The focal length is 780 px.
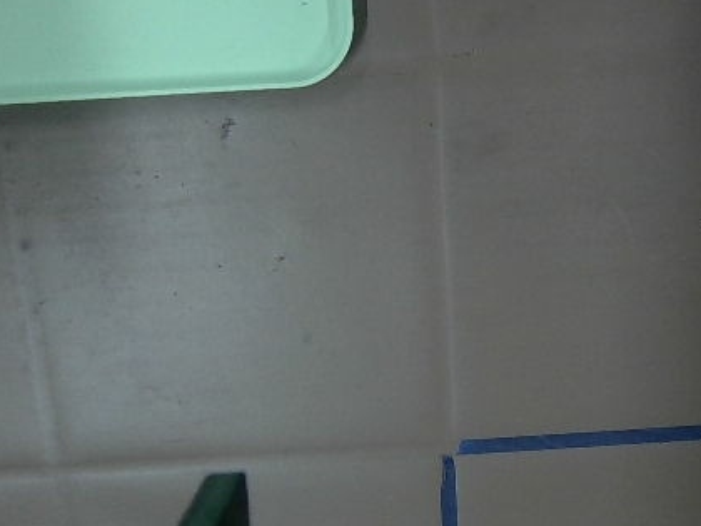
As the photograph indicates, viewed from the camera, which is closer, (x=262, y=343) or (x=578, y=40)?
(x=578, y=40)

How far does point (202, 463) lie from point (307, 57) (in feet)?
0.844

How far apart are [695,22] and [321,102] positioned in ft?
0.701

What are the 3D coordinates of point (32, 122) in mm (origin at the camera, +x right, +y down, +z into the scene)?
(-177, -79, 447)

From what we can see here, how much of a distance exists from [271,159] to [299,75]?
0.165ft

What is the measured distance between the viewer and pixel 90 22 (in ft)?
1.404

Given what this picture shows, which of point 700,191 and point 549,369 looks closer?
point 700,191

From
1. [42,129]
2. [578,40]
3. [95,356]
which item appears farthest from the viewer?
[95,356]

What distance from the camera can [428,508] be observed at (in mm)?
501

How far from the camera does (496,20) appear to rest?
1.364ft

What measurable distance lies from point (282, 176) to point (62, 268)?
0.461ft

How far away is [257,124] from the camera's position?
0.440 meters

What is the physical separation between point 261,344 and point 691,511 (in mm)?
295

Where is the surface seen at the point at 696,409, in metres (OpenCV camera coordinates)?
(0.215, 0.092, 0.472)

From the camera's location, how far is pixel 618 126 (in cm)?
42.7

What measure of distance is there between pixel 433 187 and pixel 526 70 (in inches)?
3.33

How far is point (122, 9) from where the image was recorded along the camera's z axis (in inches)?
16.74

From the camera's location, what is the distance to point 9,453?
0.505 metres

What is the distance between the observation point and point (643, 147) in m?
0.430

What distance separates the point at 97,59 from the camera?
43.3 centimetres

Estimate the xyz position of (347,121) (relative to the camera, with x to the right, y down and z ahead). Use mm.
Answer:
(-1, -80, 436)

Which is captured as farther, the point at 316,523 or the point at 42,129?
the point at 316,523

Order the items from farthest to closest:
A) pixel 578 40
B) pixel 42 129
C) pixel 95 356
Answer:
1. pixel 95 356
2. pixel 42 129
3. pixel 578 40
